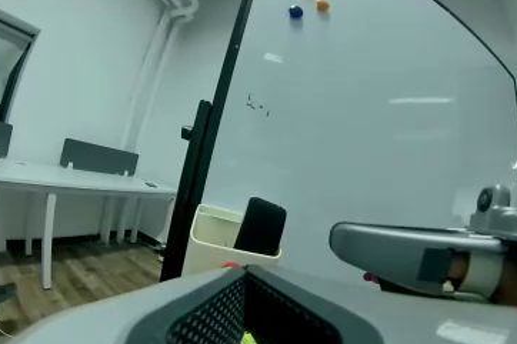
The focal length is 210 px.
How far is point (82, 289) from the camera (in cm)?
121.7
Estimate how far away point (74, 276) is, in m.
1.312
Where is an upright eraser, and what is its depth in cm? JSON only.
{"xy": [262, 226], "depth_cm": 26.8}
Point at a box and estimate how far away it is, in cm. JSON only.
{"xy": [213, 229], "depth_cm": 29.4}
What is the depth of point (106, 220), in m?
2.038
